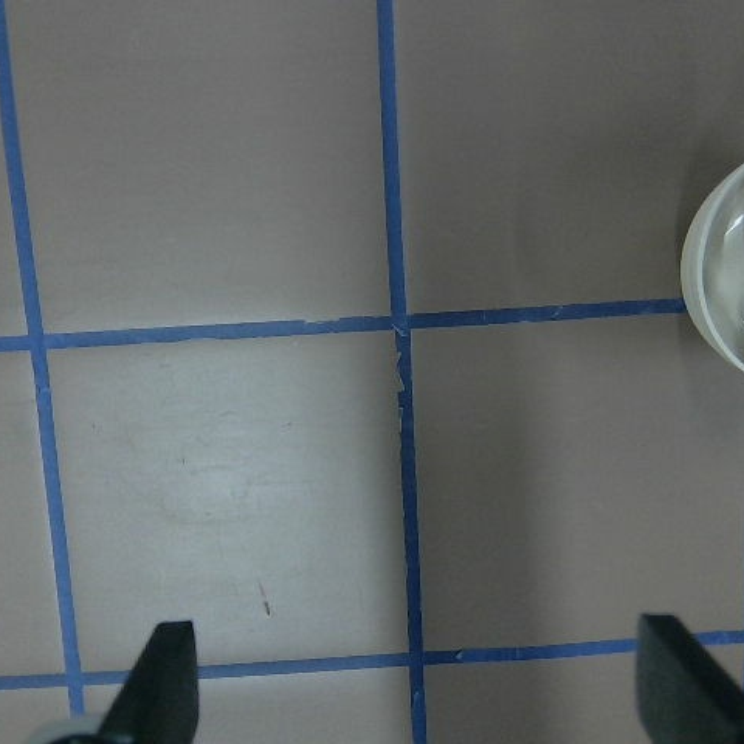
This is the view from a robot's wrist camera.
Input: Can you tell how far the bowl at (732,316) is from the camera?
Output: I'd say 47.9 cm.
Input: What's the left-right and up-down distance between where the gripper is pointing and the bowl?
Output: Go 23.6 cm to the right and 6.0 cm up.
